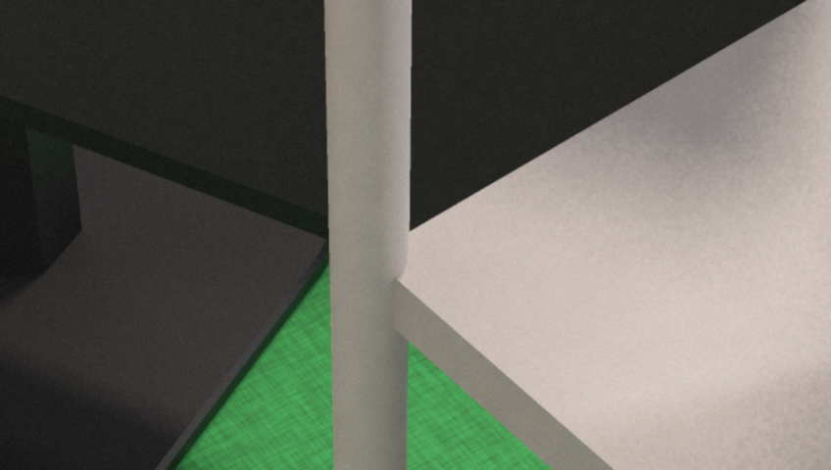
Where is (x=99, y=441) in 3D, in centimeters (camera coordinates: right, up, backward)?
(-10.5, -6.8, -90.8)

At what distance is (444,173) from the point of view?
81.3 centimetres

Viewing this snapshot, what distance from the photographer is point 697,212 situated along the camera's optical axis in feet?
1.985

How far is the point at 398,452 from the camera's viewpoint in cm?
63.3

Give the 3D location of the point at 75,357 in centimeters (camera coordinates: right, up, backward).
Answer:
(-11.6, -4.2, -93.4)

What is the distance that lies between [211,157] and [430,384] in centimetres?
13.0

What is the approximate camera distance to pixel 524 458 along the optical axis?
3.009 feet

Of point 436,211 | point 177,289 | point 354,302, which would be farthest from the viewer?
point 177,289

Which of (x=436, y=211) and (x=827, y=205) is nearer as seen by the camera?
(x=827, y=205)

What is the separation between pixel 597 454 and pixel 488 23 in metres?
0.234

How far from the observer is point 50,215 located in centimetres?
95.1

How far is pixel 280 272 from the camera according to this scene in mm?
963

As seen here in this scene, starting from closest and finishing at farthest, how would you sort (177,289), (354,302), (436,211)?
(354,302)
(436,211)
(177,289)

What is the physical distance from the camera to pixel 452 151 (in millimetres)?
805

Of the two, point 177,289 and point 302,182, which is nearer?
point 302,182

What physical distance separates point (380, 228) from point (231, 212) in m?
0.411

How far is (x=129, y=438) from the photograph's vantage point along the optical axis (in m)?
0.909

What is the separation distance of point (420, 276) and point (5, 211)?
0.386m

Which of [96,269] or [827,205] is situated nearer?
[827,205]

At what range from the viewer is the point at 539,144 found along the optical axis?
786 millimetres

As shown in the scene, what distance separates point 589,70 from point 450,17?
43 millimetres

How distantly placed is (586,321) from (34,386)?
38.2cm

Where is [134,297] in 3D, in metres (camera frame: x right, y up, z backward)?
(-0.098, -0.022, -0.954)
